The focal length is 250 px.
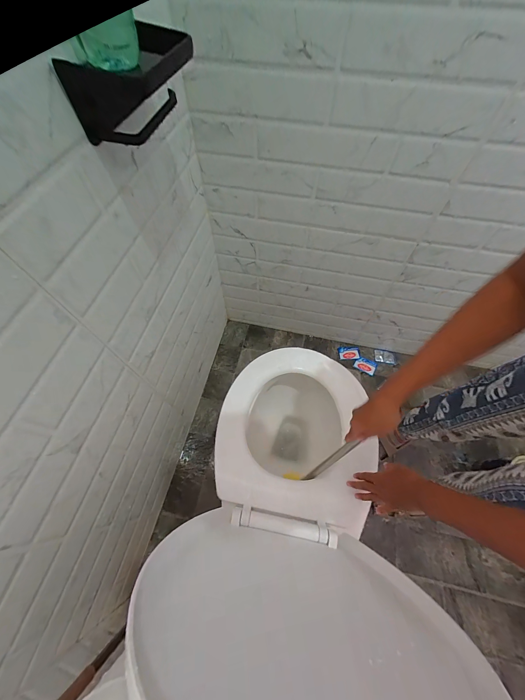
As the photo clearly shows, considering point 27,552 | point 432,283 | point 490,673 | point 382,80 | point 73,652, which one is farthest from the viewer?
point 432,283

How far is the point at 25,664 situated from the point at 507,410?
0.932 meters

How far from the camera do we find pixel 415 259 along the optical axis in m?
0.728

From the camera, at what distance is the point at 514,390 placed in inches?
18.82

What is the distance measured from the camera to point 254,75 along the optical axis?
46.1 centimetres

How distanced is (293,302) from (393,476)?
697mm

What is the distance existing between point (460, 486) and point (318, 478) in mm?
349

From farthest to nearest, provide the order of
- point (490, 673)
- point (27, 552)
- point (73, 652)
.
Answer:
point (73, 652) → point (27, 552) → point (490, 673)

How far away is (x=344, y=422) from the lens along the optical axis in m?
0.637

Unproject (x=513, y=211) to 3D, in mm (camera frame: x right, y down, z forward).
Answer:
(567, -313, 574)

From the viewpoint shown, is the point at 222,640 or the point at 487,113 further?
the point at 487,113

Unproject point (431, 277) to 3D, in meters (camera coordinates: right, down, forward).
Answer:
(0.508, -0.219, 0.764)

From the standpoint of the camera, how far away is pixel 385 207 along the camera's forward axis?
2.035 ft

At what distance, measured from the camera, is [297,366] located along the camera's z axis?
67.9cm

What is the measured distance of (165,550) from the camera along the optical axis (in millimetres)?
318

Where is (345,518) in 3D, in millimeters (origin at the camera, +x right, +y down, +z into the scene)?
(170, 347, 522)

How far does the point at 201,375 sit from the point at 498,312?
0.843 meters

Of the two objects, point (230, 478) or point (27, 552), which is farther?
point (230, 478)

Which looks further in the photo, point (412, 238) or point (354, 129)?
point (412, 238)

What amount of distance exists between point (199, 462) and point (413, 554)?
0.744m

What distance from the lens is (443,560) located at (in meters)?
0.785

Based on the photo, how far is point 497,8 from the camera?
35.6 cm

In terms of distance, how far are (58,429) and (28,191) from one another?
307 millimetres
